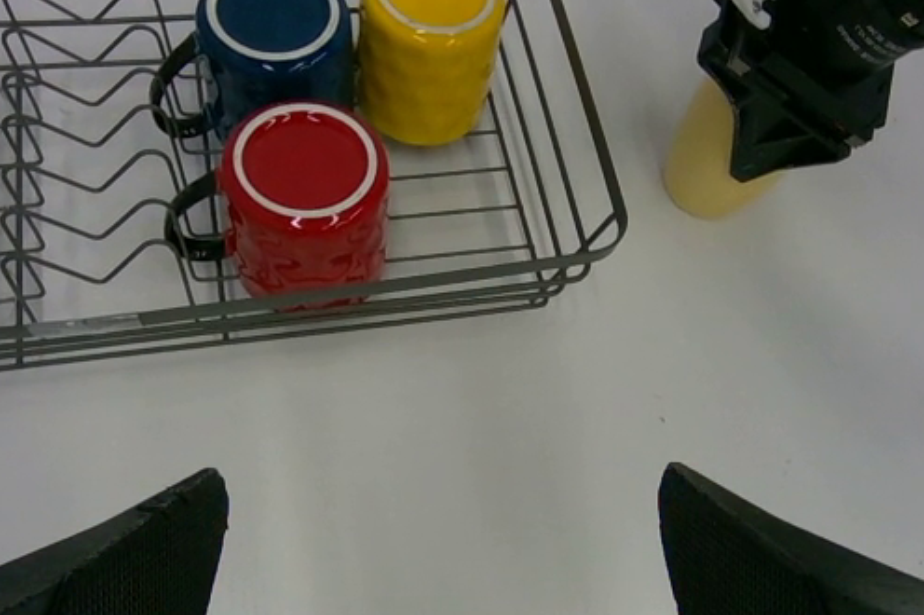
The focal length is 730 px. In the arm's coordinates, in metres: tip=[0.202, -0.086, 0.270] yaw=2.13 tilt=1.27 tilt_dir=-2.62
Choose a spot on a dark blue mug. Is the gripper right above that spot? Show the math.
Dark blue mug: at (271, 41)
Where the gripper would land: (375, 611)
Gap right in the image ≈ -0.070 m
Gap up in the image ≈ 0.274 m
Image right, in the arm's axes = (cos(yaw), sin(yaw)) = (cos(2.13), sin(2.13)) = (-0.531, 0.848)
Image up, in the arm's axes = (-sin(yaw), cos(yaw)) = (-0.848, -0.531)
Move = gap right × image right + gap up × image up = -0.070 × (-0.531, 0.848) + 0.274 × (-0.848, -0.531) = (-0.195, -0.205) m
New position = tip + move = (0.202, -0.086) + (-0.195, -0.205) = (0.007, -0.291) m
Length of the move = √((-0.195)² + (-0.205)²) = 0.283 m
Lined up (within 0.02 m)? 0.283 ≥ 0.02, so no
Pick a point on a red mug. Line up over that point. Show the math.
Red mug: at (298, 177)
Where the gripper would land: (375, 611)
Gap right in the image ≈ -0.049 m
Gap up in the image ≈ 0.189 m
Image right, in the arm's axes = (cos(yaw), sin(yaw)) = (cos(2.13), sin(2.13)) = (-0.531, 0.848)
Image up, in the arm's axes = (-sin(yaw), cos(yaw)) = (-0.848, -0.531)
Move = gap right × image right + gap up × image up = -0.049 × (-0.531, 0.848) + 0.189 × (-0.848, -0.531) = (-0.134, -0.142) m
New position = tip + move = (0.202, -0.086) + (-0.134, -0.142) = (0.068, -0.228) m
Length of the move = √((-0.134)² + (-0.142)²) = 0.195 m
Lined up already (within 0.02 m)? 0.195 ≥ 0.02, so no
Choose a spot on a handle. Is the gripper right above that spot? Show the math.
Handle: at (179, 127)
Where the gripper would land: (375, 611)
Gap right in the image ≈ -0.131 m
Gap up in the image ≈ 0.275 m
Image right, in the arm's axes = (cos(yaw), sin(yaw)) = (cos(2.13), sin(2.13)) = (-0.531, 0.848)
Image up, in the arm's axes = (-sin(yaw), cos(yaw)) = (-0.848, -0.531)
Move = gap right × image right + gap up × image up = -0.131 × (-0.531, 0.848) + 0.275 × (-0.848, -0.531) = (-0.164, -0.257) m
New position = tip + move = (0.202, -0.086) + (-0.164, -0.257) = (0.038, -0.343) m
Length of the move = √((-0.164)² + (-0.257)²) = 0.305 m
Lined up (within 0.02 m)? 0.305 ≥ 0.02, so no
